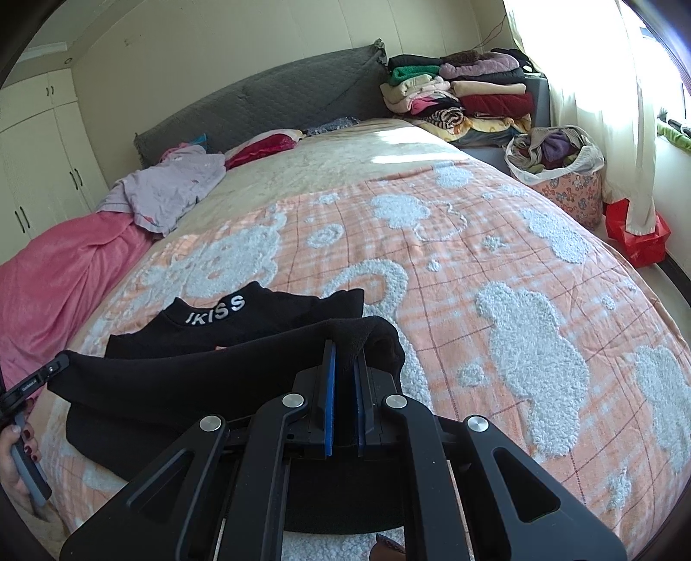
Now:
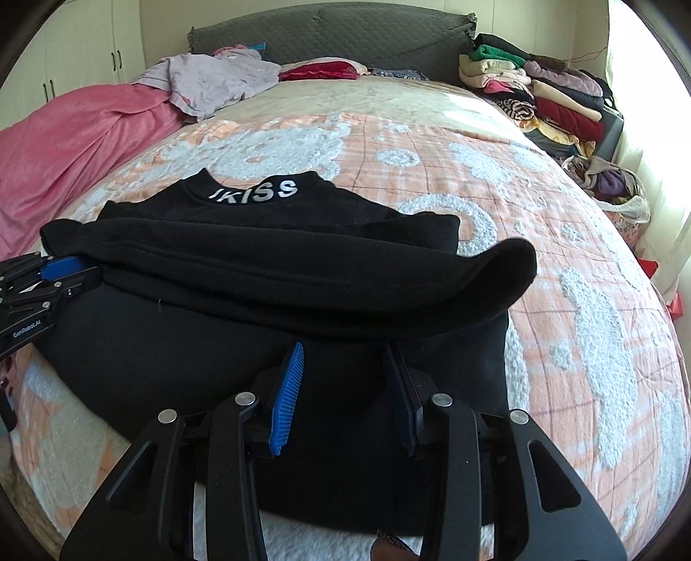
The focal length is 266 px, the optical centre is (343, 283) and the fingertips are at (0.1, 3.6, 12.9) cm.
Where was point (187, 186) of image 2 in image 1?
[168, 316]
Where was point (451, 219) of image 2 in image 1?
[355, 294]
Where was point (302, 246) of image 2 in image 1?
[240, 358]
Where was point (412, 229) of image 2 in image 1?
[327, 311]
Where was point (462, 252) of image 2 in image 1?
[375, 313]
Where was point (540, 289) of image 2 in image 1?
[451, 319]
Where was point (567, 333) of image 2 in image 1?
[479, 351]
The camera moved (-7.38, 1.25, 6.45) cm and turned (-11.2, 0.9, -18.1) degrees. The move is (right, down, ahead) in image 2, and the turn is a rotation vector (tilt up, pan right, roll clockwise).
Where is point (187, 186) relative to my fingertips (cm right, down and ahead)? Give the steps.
In image 1: (168, 316)
Lens distortion: too large to triangulate
Estimated depth ≈ 24.1 cm
Right of the camera ≈ -17.2 cm
Down from the camera ≈ -10.6 cm
From the fingertips = (right, down, depth) - fingertips = (-17.2, -10.6, 24.1) - (0.1, 3.6, 12.9) = (-17.3, -14.2, 11.2) cm
Is that point where the fingertips would close? no
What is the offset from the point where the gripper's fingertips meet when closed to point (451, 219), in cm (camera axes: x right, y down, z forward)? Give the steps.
In image 1: (355, 294)
Lens distortion: too large to triangulate
Estimated depth ≈ 19.0 cm
Right of the camera ≈ 8.4 cm
Down from the camera ≈ -4.9 cm
From the fingertips = (right, down, depth) - fingertips = (8.4, -4.9, 19.0) - (0.1, 3.6, 12.9) = (8.3, -8.5, 6.1) cm
Is that point where the fingertips would close? no
